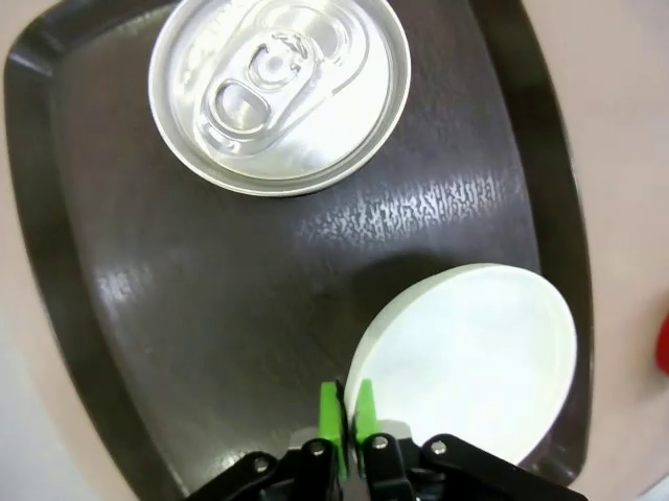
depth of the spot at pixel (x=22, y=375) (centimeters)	18
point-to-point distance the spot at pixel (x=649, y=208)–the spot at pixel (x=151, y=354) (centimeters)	36
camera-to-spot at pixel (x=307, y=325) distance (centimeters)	19
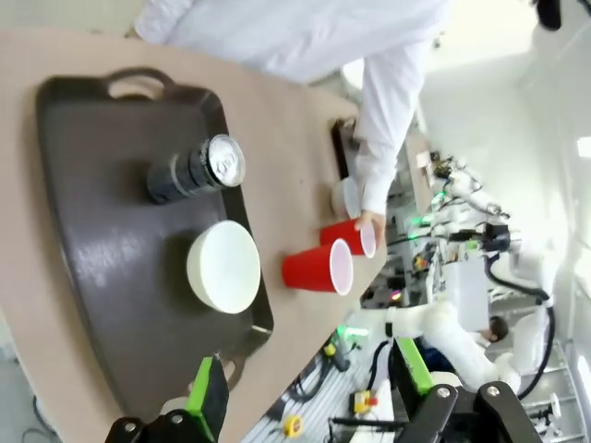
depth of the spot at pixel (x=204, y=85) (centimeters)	50
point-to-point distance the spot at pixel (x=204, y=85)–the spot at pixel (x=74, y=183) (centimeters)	28
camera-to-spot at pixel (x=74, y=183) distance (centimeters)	30
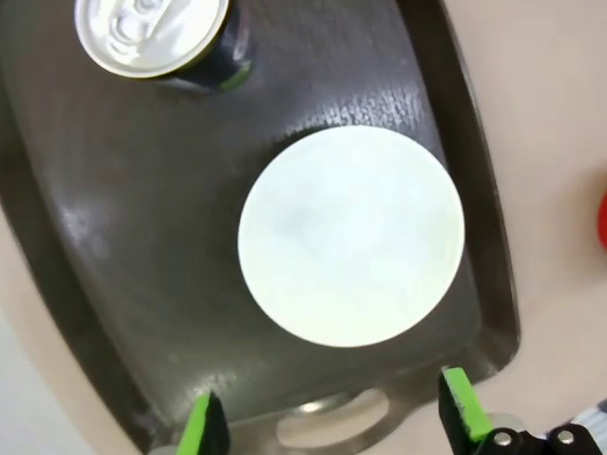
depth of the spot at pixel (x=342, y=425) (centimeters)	30
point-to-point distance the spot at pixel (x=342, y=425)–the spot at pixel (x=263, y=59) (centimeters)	26
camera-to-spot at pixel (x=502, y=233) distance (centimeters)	25
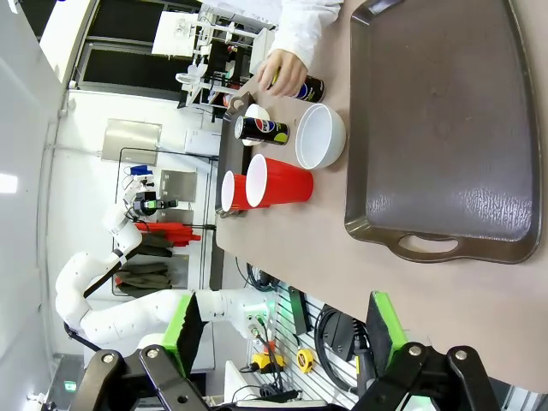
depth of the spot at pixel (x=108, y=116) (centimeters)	376
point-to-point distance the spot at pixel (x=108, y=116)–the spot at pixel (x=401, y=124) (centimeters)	439
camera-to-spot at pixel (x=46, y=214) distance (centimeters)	336
